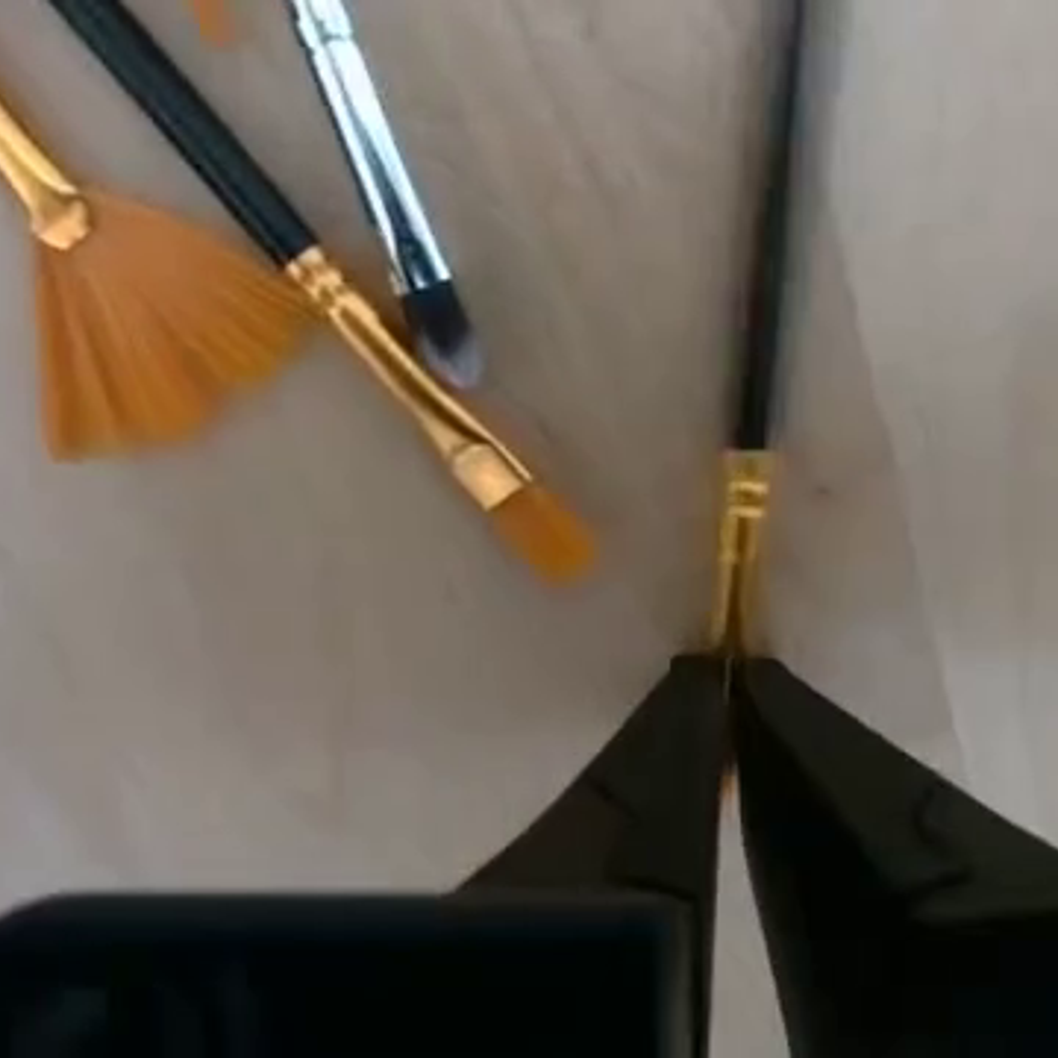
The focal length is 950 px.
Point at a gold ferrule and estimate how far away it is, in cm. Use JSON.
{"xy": [489, 471], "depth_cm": 9.0}
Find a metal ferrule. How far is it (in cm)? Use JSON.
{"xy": [365, 116], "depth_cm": 7.9}
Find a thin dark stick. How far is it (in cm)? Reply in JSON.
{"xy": [771, 263], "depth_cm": 8.5}
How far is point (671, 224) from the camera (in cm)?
8.3
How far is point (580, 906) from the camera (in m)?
0.035
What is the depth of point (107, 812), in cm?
10.1
